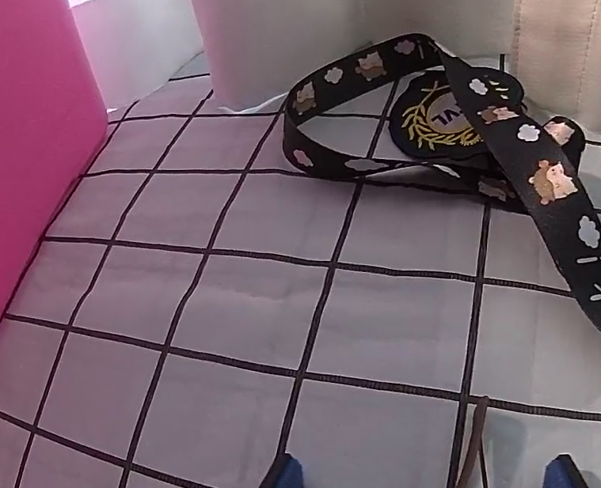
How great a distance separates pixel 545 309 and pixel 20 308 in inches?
7.99

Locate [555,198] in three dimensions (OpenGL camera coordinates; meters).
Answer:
(0.073, 0.016, -0.129)

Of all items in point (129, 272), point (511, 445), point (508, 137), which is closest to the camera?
point (511, 445)

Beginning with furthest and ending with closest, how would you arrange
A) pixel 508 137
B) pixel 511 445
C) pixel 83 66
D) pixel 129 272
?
1. pixel 83 66
2. pixel 129 272
3. pixel 508 137
4. pixel 511 445

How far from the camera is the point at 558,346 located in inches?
4.88

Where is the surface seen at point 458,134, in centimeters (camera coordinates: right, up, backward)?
(5.7, 4.3, -17.5)

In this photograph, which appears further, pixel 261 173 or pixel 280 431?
pixel 261 173

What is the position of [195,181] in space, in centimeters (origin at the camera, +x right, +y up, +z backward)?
(-4.4, 2.7, -20.1)

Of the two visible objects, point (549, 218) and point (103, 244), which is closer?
point (549, 218)

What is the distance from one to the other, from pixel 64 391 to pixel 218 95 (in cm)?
15.0

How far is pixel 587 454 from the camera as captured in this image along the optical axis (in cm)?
10.3

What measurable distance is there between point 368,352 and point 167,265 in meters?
0.083

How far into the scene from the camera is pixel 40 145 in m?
0.193

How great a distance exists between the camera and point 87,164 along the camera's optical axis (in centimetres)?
23.3

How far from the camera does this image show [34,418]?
0.150 metres

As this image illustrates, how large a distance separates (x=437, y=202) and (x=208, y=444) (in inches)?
4.32

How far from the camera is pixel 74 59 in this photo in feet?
0.664

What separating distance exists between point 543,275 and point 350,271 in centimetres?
6.2

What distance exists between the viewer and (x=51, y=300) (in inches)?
7.14

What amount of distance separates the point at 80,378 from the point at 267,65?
0.151 metres

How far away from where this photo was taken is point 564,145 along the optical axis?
0.137 metres

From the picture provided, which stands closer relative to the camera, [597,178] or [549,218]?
[549,218]
